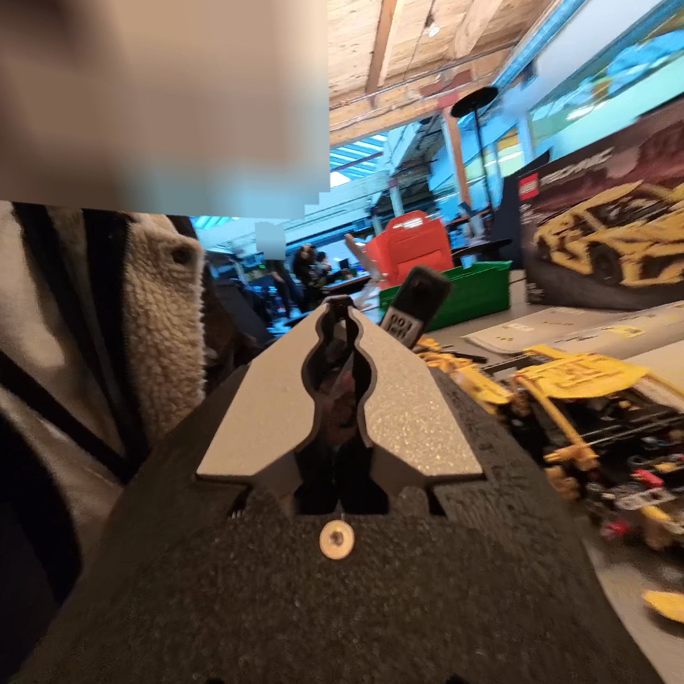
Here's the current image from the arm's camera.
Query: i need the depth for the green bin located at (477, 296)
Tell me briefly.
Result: Looking through the camera, the green bin located at (477, 296) is about 63.7 cm away.
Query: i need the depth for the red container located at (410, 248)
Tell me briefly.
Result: Looking through the camera, the red container located at (410, 248) is about 116.3 cm away.
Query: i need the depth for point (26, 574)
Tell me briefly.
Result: Looking through the camera, point (26, 574) is about 13.8 cm away.
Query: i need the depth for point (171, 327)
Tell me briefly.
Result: Looking through the camera, point (171, 327) is about 23.9 cm away.
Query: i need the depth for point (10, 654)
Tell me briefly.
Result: Looking through the camera, point (10, 654) is about 12.4 cm away.
